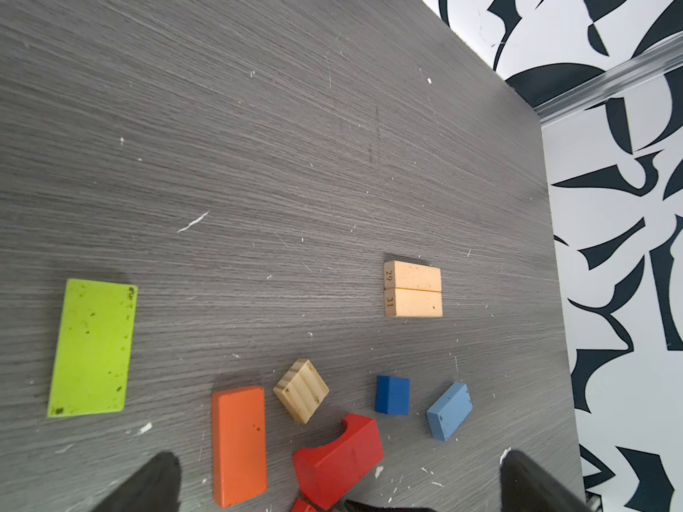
Operator: Left or right: where is the lime green block at pixel (95, 340) relative to the jaws? Reply in plain English.
Robot: To line up with the lime green block at pixel (95, 340), the gripper must shift left.
Operator: does the red arch block at pixel (332, 465) fall within 70 mm of gripper tips
Write 1 for yes and 0 for no.
Robot: 0
Operator: For alignment with the dark blue cube at pixel (391, 385), what lateral step should the arm take? Reply in plain English.
Robot: The sideways correction needed to align the end effector with the dark blue cube at pixel (391, 385) is 51 mm to the right.
Operator: Left or right of the gripper: the orange block at pixel (240, 461)? Reply in plain English.
Robot: To center on the orange block at pixel (240, 461), the arm must translate left.
Operator: How much farther forward along the gripper's pointing direction is the lime green block at pixel (95, 340) than the fingertips? Reply in plain English.
Robot: The along-axis distance from the fingertips to the lime green block at pixel (95, 340) works out to 73 mm.
